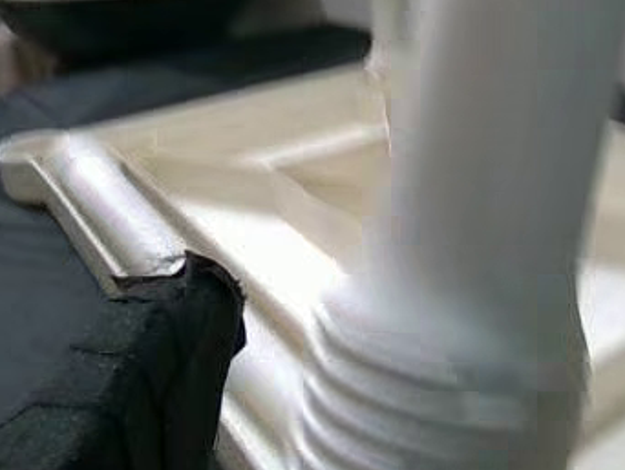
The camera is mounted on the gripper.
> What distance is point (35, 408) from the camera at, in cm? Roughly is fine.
7 cm.
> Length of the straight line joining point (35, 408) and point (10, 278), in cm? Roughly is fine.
44 cm.
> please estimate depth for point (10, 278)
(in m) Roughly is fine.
0.49 m.
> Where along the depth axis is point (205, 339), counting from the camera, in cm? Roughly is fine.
9 cm.
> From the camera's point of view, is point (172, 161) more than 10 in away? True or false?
True.
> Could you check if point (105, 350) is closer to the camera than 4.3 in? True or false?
True.
